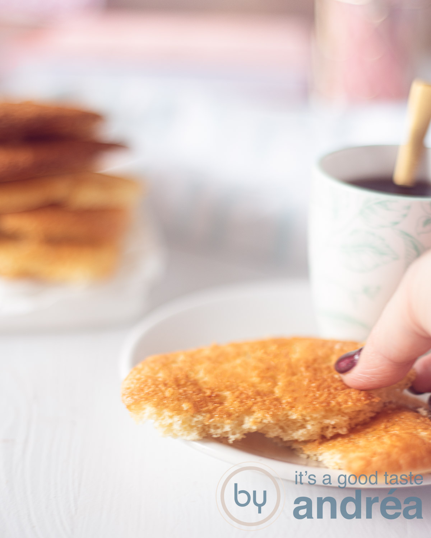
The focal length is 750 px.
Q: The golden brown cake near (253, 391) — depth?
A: 264 millimeters
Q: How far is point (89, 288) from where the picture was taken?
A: 384 millimeters
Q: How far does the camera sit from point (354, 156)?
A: 337 millimeters
